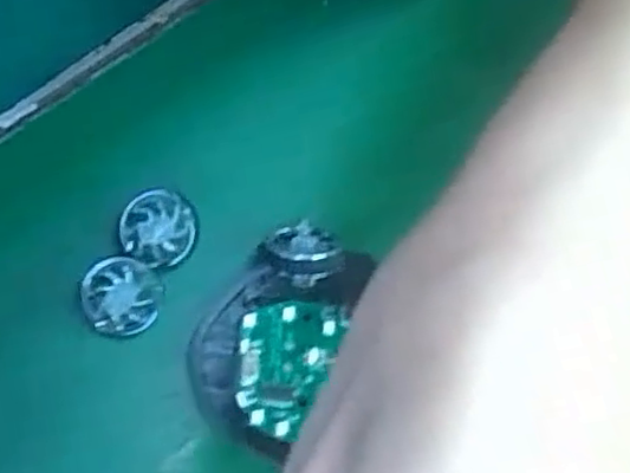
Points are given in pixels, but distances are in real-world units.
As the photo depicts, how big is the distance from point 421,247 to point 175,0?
0.20m

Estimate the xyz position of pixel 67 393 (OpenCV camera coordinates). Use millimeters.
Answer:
(-84, 54, 258)

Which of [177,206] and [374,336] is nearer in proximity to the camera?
[374,336]

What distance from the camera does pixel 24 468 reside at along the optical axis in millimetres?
252

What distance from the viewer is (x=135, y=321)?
9.75 inches

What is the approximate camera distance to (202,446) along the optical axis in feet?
0.82

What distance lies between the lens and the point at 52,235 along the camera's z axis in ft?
0.87

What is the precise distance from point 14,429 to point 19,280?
5.1 cm

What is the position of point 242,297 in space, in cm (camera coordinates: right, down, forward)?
(-2.5, 2.0, 26.4)

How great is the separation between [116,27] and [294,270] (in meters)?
0.12

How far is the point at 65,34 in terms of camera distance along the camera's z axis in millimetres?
281

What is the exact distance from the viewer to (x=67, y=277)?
0.26 metres

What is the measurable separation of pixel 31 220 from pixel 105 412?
0.237 feet

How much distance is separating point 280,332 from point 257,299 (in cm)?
1.4

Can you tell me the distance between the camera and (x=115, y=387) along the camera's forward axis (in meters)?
0.26

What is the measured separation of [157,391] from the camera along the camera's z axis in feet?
0.84

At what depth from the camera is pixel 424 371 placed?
0.435 feet

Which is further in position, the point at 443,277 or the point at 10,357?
the point at 10,357

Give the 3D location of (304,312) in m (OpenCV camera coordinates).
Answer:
(-0.004, 0.025, 0.264)
